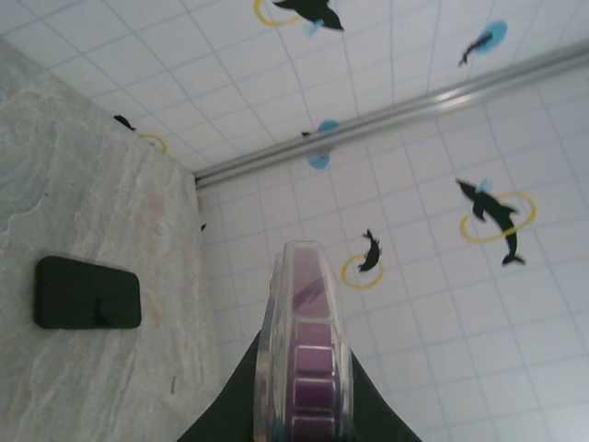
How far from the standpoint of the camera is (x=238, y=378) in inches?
2.64

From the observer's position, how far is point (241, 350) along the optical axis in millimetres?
729

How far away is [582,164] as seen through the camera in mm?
647

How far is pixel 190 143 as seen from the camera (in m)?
0.711

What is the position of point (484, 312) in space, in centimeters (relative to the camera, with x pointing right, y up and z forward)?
(33.9, -15.9, 63.5)

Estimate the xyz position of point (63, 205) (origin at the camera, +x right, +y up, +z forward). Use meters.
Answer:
(-0.268, 0.020, 0.418)

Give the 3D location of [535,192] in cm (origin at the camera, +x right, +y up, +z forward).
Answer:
(44.5, 5.5, 65.7)

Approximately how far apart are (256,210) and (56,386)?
507 mm

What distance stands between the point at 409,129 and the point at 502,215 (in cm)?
24.8

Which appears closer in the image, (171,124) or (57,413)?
(57,413)

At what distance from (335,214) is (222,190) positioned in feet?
0.885

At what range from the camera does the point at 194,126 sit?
2.173 ft

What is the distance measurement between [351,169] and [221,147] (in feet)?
0.902

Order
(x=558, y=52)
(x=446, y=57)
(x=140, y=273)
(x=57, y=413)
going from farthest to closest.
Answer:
(x=558, y=52) > (x=446, y=57) > (x=140, y=273) > (x=57, y=413)

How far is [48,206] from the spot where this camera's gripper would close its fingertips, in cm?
41.0

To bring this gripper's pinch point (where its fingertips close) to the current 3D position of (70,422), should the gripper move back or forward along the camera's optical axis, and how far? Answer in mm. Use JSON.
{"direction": "forward", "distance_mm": 257}

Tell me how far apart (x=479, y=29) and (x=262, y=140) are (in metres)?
0.431

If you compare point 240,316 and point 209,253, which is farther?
point 209,253

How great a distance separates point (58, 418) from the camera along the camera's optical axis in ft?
1.123

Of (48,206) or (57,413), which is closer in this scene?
(57,413)

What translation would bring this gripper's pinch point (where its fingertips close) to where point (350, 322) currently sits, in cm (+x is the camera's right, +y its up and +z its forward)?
(10.7, -15.8, 59.4)

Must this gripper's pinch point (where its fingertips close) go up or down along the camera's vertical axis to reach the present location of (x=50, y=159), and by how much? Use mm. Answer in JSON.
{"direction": "up", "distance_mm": 106}

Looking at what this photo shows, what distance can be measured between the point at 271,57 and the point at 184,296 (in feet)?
1.348

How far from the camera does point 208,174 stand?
81.5cm

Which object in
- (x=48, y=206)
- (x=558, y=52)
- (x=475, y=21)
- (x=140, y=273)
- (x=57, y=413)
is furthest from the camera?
(x=558, y=52)

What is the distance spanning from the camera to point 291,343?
70 millimetres

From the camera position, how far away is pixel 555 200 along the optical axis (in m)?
0.645
